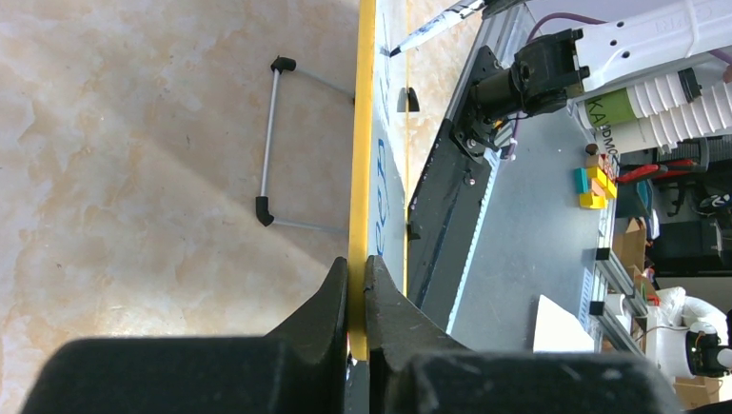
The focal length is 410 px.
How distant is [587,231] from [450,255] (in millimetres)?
476

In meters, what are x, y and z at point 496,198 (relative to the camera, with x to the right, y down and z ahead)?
(0.192, -0.012, 0.611)

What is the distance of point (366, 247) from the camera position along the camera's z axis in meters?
0.14

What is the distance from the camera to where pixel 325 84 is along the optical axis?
41.3 centimetres

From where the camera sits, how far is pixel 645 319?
94.2cm

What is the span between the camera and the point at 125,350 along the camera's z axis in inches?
1.34

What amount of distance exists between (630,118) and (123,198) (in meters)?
0.89

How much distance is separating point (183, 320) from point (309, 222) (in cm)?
13.5

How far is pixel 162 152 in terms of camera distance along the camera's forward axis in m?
0.30

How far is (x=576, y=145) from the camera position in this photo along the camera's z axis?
2.837 feet

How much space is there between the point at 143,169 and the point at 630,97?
846 millimetres

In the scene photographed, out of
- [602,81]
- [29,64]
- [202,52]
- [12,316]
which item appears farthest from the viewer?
[602,81]

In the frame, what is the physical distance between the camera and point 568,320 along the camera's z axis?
0.70m

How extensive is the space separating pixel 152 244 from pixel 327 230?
0.15m

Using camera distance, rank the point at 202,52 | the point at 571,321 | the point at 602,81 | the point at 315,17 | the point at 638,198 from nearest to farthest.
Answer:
the point at 202,52, the point at 315,17, the point at 602,81, the point at 571,321, the point at 638,198

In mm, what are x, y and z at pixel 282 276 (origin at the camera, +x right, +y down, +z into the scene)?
(-72, 59, 349)

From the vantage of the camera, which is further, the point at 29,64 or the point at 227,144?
the point at 227,144

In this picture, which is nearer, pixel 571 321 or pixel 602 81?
pixel 602 81

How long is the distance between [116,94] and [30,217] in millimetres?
98

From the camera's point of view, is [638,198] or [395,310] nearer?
[395,310]

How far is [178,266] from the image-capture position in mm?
293

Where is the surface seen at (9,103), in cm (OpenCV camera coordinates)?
(-21.4, -6.2, 24.1)

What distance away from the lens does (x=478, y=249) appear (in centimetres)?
56.0
